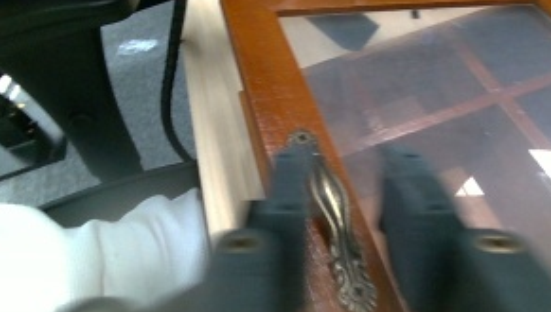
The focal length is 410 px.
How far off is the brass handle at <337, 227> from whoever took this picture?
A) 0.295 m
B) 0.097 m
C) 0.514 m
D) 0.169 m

B

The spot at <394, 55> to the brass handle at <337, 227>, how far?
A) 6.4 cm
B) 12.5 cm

B

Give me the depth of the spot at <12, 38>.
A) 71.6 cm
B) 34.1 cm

B

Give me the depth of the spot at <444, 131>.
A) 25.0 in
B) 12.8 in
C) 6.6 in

C

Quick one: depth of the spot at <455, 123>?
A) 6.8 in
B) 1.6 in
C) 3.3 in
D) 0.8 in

A

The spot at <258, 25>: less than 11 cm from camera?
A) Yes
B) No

B

